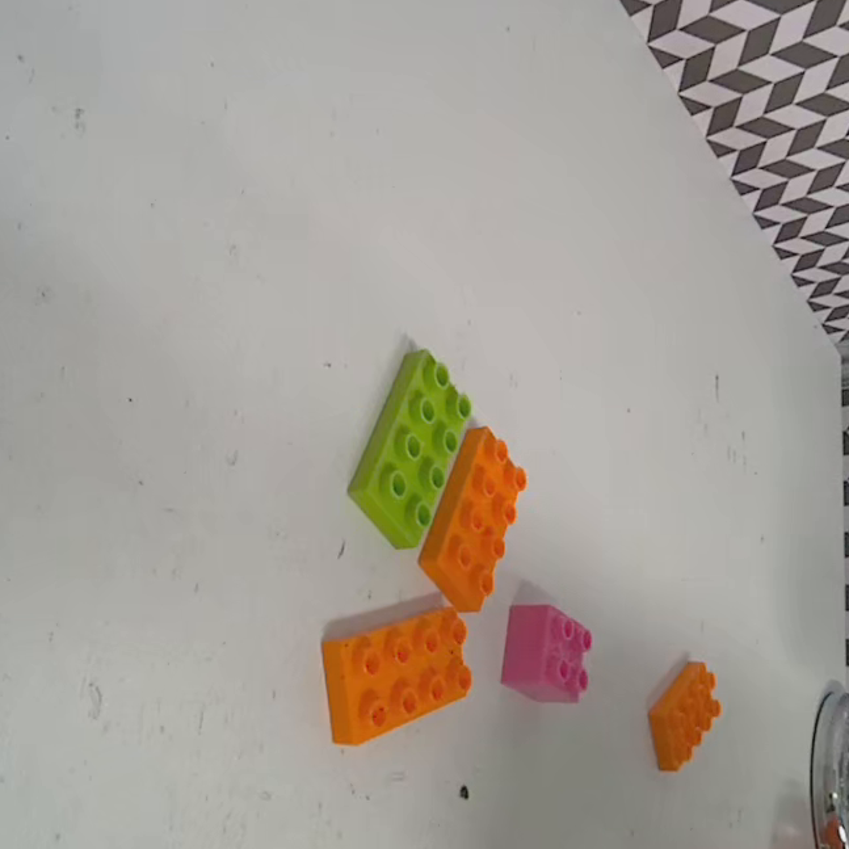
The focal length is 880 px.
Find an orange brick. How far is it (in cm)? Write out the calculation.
Position in the image: (480, 496)
Edge pixels: (447, 599), (500, 441)
Apparent size = √((500 - 447)² + (599 - 441)²) = 167 px
True size ≈ 6.4 cm
Distance = focal length × true size / apparent size = 880 × 6.4 / 167 = 33.7 cm
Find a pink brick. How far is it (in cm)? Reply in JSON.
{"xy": [542, 639], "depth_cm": 35.9}
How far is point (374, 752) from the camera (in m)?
0.305
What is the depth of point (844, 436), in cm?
88.1
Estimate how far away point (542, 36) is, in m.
0.440
